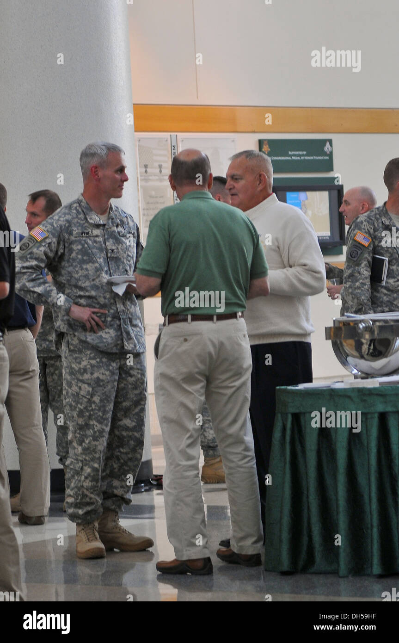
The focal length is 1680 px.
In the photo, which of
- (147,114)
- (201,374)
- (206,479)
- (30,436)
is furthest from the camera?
(147,114)

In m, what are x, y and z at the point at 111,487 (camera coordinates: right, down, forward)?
(-0.37, 0.70, 7.07)

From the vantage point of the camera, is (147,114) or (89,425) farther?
(147,114)

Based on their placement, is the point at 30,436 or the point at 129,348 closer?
the point at 129,348

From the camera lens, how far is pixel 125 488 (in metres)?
7.08

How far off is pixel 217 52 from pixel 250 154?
7054 mm

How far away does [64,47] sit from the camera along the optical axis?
32.1ft

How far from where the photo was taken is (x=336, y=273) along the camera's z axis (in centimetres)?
970

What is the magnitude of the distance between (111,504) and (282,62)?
795cm

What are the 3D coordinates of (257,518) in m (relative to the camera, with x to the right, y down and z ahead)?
(0.22, 0.75, 6.37)

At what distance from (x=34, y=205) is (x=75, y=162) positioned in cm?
87

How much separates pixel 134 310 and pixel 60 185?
114 inches

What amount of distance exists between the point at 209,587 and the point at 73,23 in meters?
4.79

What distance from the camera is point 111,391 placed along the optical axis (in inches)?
269

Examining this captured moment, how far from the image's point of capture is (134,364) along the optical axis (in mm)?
6973

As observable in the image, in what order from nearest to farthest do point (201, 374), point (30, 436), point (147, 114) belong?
point (201, 374), point (30, 436), point (147, 114)

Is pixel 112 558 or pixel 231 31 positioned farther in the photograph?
pixel 231 31

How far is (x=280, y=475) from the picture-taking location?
6012mm

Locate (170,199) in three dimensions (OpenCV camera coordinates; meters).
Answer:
(-0.23, -0.98, 13.56)

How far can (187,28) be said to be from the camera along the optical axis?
13648 millimetres

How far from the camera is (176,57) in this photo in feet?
44.7

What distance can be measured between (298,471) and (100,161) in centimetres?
170
